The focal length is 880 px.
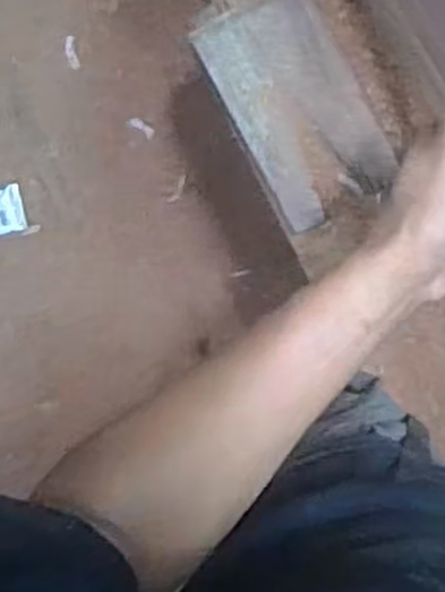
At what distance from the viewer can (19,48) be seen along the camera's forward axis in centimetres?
144.0

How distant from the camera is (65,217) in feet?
4.825

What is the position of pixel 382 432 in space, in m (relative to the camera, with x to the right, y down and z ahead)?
(0.117, 0.101, 0.640)

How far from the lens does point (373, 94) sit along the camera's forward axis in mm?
812

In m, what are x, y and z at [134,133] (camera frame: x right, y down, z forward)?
(-0.142, -0.263, 1.430)

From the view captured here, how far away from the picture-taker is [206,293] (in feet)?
4.528

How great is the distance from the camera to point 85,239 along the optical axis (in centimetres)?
146.8

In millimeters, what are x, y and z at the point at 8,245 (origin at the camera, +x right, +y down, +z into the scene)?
(-360, -86, 1502)

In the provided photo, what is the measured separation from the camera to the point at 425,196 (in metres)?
0.493

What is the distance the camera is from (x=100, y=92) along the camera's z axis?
1.423m

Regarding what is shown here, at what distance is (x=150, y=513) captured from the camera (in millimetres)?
455

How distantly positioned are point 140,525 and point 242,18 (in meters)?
0.514

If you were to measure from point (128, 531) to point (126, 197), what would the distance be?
1.045 m

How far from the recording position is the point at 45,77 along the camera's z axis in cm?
143.8

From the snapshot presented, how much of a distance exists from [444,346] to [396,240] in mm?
371

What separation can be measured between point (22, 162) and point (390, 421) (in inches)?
38.12

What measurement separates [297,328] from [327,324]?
1.8 centimetres
